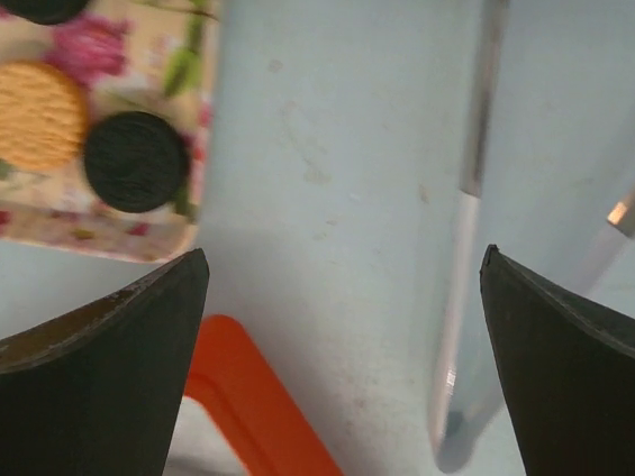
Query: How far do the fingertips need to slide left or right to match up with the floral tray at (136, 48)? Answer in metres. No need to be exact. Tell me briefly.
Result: 0.09m left to line up with the floral tray.
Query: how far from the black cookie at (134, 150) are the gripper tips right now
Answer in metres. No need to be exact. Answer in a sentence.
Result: It measures 0.12m.
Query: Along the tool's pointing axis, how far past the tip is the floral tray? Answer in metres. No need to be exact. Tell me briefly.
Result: Approx. 0.10m.
